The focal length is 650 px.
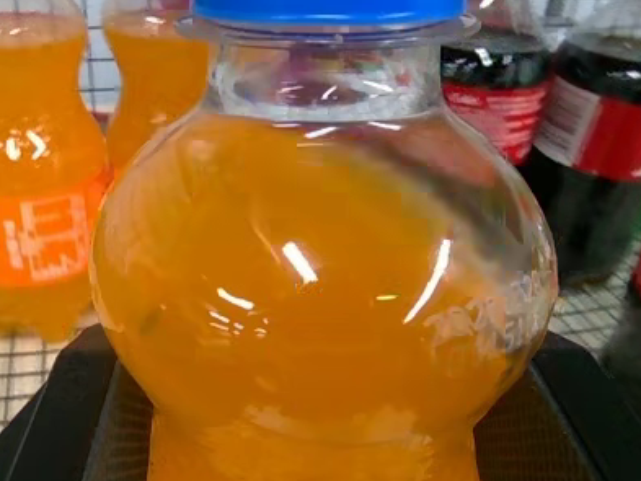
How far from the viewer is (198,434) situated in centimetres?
7.5

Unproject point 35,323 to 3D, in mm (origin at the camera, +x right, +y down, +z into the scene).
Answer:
(-118, 34, 254)

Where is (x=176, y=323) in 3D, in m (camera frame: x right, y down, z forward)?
(-0.015, 0.009, 0.067)

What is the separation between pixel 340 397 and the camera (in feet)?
0.217

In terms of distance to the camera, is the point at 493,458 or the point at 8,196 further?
the point at 8,196

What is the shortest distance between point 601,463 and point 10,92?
8.69 inches

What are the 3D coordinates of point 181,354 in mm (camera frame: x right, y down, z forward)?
(-15, 12, 67)

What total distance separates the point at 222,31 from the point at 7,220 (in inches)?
7.57

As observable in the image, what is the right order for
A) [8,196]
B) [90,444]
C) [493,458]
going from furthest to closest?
[8,196] → [493,458] → [90,444]

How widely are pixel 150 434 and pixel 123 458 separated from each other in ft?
0.039

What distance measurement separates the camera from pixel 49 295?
24.9 cm

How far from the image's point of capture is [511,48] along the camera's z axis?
254 millimetres

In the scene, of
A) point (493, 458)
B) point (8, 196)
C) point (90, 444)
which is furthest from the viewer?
point (8, 196)

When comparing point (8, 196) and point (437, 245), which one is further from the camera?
point (8, 196)

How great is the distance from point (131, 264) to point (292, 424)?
2.5 centimetres

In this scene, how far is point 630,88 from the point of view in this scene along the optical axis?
0.873ft

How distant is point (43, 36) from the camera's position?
222mm

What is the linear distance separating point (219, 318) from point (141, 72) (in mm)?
190

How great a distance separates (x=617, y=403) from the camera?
0.233ft

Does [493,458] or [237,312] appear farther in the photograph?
[493,458]

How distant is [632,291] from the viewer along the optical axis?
215 mm

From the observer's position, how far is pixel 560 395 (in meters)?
0.073

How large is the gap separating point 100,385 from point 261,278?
0.077 ft
